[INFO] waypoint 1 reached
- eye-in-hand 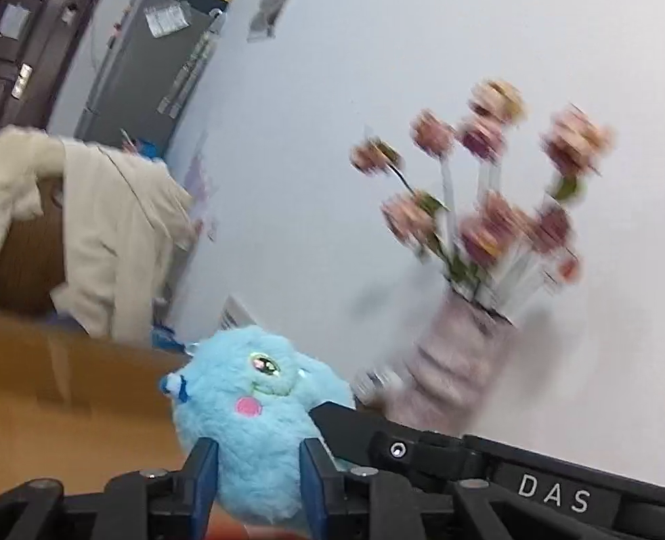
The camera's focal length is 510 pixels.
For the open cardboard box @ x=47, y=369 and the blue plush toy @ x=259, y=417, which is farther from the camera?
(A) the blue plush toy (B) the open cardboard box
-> (B) the open cardboard box
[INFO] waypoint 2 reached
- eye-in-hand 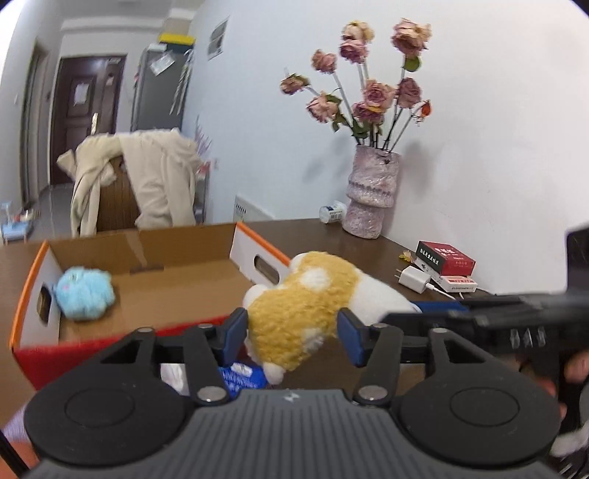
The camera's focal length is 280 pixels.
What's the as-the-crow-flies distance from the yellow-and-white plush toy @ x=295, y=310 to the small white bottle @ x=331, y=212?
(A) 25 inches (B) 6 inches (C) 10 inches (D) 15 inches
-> (A) 25 inches
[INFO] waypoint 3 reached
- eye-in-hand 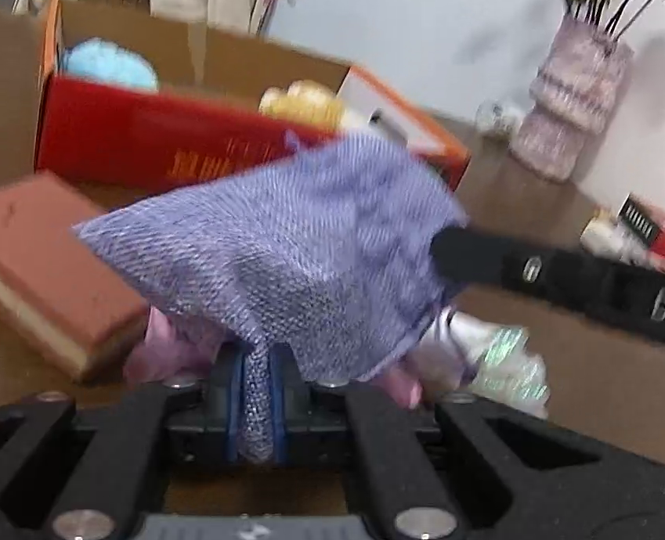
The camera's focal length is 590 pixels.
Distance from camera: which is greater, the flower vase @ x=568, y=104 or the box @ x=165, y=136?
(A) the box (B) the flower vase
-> (B) the flower vase
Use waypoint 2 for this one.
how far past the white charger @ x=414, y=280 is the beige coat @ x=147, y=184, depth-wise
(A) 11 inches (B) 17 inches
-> (B) 17 inches
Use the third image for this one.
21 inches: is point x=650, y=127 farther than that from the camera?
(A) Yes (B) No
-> (A) Yes
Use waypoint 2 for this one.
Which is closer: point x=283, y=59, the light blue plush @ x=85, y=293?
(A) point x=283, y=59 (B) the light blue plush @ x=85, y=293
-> (B) the light blue plush @ x=85, y=293
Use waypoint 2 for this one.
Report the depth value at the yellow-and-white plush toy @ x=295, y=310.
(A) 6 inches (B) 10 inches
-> (A) 6 inches
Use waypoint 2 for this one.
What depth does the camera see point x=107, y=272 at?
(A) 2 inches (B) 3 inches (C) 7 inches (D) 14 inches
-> (D) 14 inches
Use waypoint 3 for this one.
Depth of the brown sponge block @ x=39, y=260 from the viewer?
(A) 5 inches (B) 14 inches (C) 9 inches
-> (C) 9 inches
